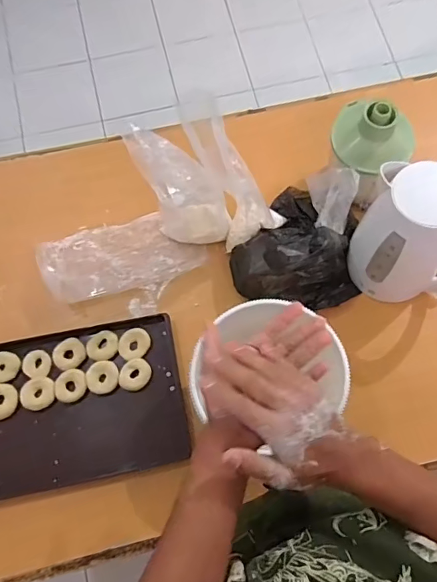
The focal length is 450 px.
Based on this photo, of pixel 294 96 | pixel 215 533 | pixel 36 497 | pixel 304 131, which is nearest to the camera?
pixel 215 533

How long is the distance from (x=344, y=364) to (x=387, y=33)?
168.5cm

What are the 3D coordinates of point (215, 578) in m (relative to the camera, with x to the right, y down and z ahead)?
(-0.002, 0.258, 0.379)

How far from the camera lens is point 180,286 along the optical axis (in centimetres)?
78.3

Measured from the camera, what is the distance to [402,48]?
5.856ft

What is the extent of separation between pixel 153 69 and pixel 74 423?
5.045 ft

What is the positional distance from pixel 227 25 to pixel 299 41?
0.936 feet

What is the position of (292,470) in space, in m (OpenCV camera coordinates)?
(0.067, 0.163, 0.385)

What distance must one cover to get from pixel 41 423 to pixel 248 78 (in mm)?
1524

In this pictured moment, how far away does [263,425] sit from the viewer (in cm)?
39.1

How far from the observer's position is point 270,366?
43.0 cm

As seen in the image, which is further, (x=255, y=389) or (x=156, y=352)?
(x=156, y=352)

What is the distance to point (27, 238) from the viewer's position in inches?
33.41

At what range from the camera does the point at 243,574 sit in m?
0.381

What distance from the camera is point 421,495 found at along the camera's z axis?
1.237 ft

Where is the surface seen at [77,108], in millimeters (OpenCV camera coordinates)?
(-507, -661, 1825)

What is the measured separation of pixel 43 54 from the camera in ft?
6.265

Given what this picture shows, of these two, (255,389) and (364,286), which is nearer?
(255,389)

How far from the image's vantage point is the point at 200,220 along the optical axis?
0.767 metres

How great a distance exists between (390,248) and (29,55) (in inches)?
70.15

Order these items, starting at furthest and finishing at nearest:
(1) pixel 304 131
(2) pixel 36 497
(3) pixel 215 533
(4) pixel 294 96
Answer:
(4) pixel 294 96 > (1) pixel 304 131 > (2) pixel 36 497 > (3) pixel 215 533

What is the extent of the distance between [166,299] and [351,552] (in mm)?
507

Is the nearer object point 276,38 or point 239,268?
point 239,268
